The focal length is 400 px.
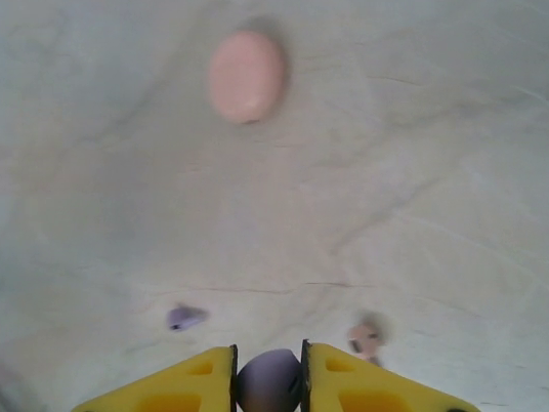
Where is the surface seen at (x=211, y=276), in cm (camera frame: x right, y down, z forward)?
(-4.2, 4.7, 26.6)

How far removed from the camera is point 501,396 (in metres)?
0.163

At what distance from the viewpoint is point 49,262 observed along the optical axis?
0.426 m

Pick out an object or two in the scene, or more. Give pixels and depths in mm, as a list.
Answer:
- small purple stemmed earbud [268,387]: 81 mm

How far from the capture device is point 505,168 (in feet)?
0.522

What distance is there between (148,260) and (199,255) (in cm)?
6.2

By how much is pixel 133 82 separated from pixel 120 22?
0.174ft

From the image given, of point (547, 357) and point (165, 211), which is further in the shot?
point (165, 211)

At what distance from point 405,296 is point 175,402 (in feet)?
0.460

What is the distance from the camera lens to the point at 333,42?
0.203 m

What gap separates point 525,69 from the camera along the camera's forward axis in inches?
6.04

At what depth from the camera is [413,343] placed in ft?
0.604

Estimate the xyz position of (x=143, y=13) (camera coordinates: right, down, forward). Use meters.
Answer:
(-0.097, -0.143, 0.298)

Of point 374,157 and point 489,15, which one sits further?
point 374,157

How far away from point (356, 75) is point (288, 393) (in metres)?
0.156

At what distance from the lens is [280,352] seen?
8.7 centimetres

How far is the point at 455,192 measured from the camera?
17.1 cm

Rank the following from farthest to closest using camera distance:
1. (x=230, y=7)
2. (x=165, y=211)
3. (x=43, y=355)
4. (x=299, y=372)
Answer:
(x=43, y=355) > (x=165, y=211) > (x=230, y=7) > (x=299, y=372)
